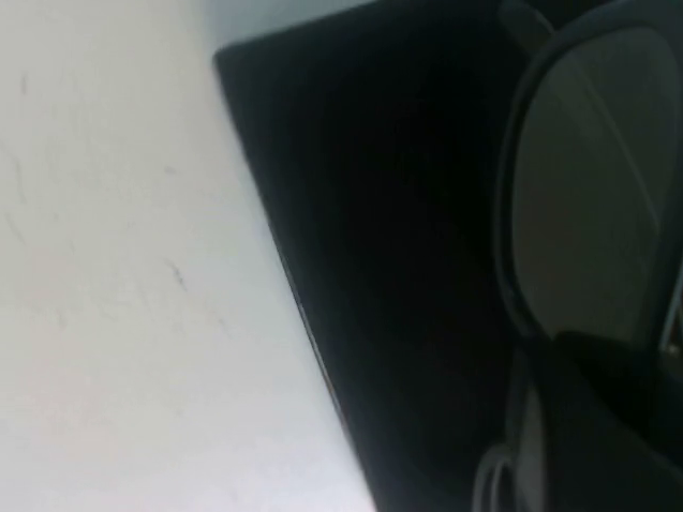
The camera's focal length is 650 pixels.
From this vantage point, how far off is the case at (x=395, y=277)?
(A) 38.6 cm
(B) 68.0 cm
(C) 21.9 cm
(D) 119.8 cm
C

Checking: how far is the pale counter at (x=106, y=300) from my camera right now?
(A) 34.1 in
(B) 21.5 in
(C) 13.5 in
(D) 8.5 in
D

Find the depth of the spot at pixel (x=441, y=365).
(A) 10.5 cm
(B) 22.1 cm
B

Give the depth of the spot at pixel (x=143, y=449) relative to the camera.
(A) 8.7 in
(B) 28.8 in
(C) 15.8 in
A

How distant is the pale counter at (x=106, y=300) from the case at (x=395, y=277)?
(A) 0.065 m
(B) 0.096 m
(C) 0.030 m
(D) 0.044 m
B

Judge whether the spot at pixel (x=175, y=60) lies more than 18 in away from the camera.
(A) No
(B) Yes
A

